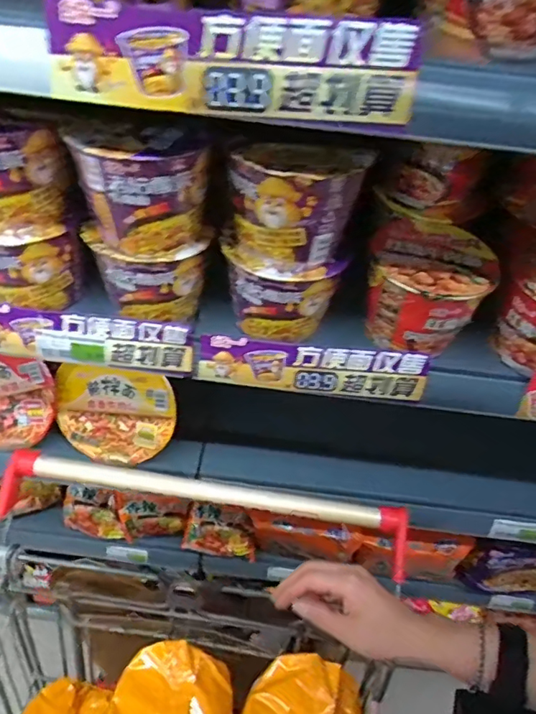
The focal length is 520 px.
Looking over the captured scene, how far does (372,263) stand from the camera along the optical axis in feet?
1.717

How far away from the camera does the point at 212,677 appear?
22.89 inches

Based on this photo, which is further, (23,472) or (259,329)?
(23,472)

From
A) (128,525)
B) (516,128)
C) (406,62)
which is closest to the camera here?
(406,62)

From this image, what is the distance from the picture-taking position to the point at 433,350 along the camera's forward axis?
0.564 m

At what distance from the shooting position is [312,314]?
53.7 centimetres

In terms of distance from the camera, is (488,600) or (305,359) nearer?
(305,359)

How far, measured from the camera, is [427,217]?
58.6 centimetres

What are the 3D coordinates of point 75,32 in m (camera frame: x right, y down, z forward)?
(-0.128, -0.216, 0.348)

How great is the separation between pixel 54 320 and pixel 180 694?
425 mm

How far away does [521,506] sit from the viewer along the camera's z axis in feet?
2.598

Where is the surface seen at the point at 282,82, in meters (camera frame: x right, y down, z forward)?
(0.010, -0.188, 0.358)

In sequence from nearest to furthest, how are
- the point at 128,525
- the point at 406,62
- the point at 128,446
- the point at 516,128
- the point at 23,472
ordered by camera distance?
the point at 406,62
the point at 516,128
the point at 23,472
the point at 128,446
the point at 128,525

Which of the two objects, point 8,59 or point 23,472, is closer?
point 8,59

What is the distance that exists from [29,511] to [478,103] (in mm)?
974

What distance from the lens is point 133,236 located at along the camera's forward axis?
0.477 m

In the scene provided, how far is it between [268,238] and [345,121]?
0.133 meters

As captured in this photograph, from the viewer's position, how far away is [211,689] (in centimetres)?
57.4

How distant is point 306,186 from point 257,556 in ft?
2.574

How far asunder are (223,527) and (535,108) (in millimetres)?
813

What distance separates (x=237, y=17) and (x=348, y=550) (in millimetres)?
795

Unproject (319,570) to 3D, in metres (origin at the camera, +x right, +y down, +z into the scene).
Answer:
(0.050, 0.208, 0.510)

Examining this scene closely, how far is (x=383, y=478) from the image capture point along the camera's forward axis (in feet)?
2.667
